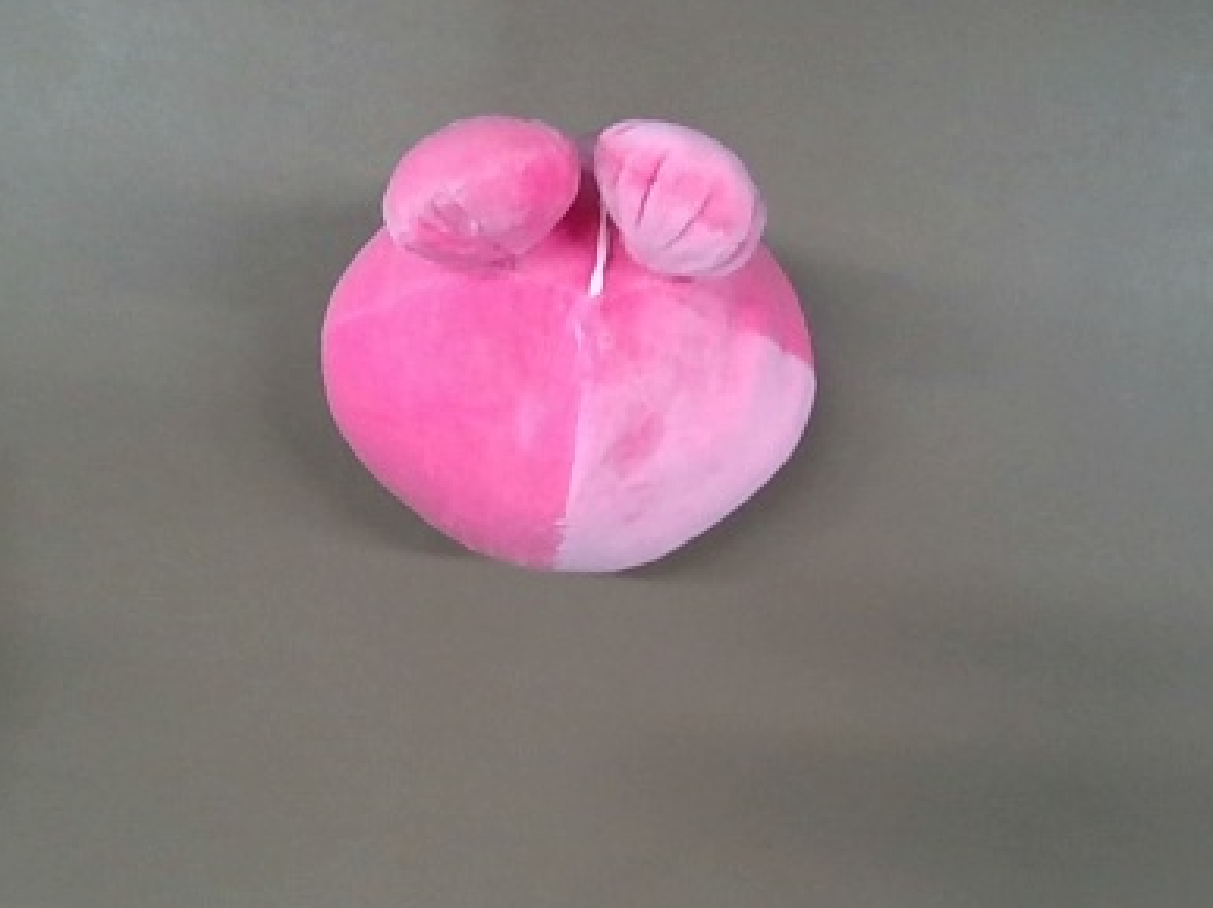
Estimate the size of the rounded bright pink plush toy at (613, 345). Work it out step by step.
True span ≈ 18.0 cm
Endpoints: (322, 339), (808, 350)
Span in pixels = sqrt((808 - 322)^2 + (350 - 339)^2) = 486 px
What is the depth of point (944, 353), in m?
0.533
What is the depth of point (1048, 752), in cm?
56.9
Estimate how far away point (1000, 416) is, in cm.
53.8
